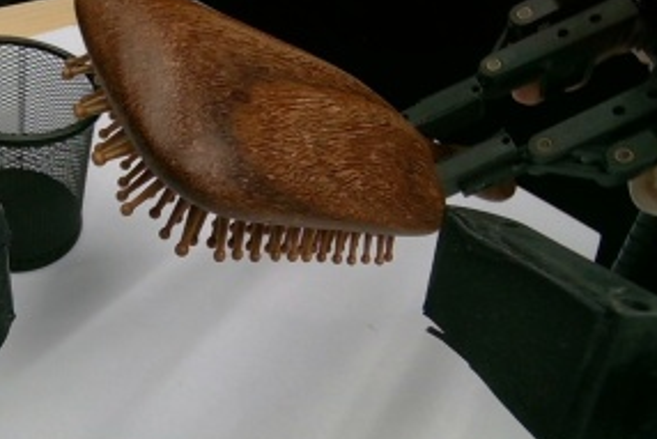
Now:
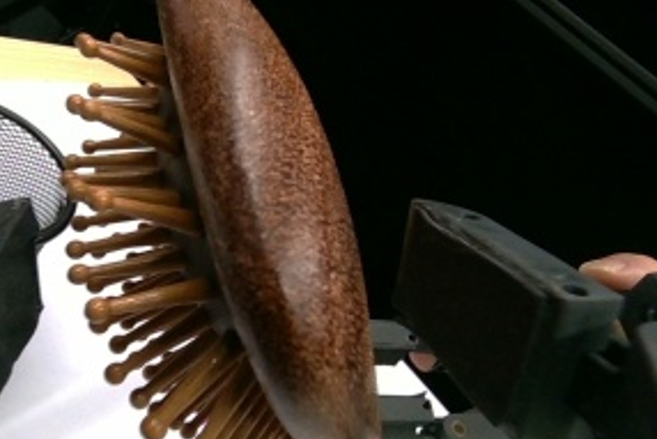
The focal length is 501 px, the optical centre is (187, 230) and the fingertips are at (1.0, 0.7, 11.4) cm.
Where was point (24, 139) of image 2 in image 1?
[50, 59]
